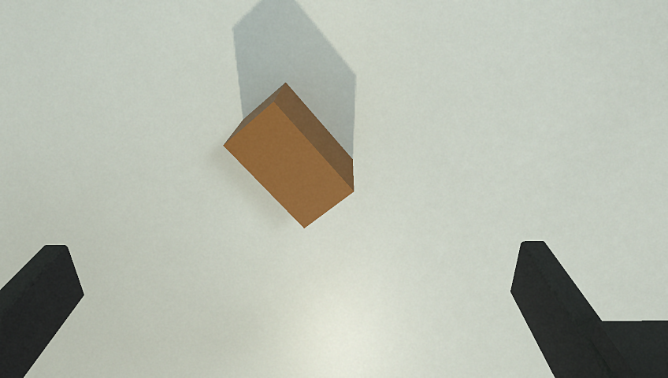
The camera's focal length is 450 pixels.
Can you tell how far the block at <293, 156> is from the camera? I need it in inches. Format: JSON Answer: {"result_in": 6.8}
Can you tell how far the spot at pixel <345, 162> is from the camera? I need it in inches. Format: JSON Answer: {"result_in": 7.7}
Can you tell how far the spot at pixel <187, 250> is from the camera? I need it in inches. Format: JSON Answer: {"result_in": 9.3}
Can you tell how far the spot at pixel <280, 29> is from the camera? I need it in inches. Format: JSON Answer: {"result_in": 7.5}
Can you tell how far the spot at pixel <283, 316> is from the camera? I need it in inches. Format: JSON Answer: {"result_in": 9.9}
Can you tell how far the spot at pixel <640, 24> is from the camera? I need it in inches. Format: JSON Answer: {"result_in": 7.3}
